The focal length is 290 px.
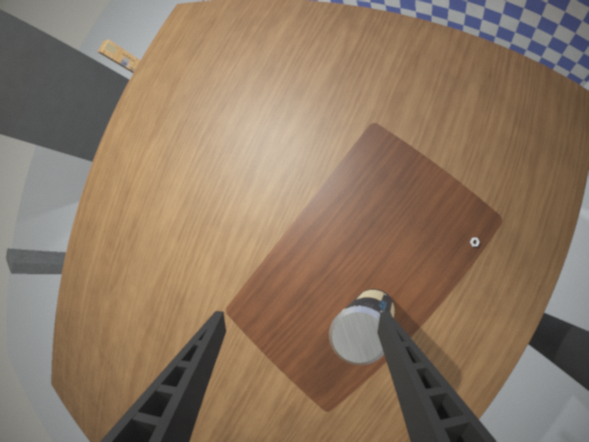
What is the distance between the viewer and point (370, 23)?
39.2cm

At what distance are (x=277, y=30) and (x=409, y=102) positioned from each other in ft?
0.913

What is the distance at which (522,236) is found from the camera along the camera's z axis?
29.0 centimetres

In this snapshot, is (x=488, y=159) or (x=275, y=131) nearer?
(x=488, y=159)

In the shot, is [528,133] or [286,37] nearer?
[528,133]

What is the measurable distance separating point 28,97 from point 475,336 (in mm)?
1661

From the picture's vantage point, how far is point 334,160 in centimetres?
39.0

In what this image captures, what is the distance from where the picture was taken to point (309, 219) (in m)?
0.393

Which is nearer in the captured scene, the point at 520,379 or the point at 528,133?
the point at 528,133

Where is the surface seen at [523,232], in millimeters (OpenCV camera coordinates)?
(288, 14, 290)

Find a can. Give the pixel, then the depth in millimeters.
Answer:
(360, 328), 226 millimeters

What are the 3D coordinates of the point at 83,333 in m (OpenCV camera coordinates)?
(-0.541, 0.289, 0.574)

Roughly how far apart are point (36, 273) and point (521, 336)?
1.749 meters

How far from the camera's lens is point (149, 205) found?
51.0cm

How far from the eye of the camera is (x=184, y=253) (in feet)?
1.527

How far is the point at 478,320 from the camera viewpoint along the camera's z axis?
300 mm

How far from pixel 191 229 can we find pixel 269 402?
30.3 centimetres

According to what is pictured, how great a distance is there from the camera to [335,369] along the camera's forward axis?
0.357 meters
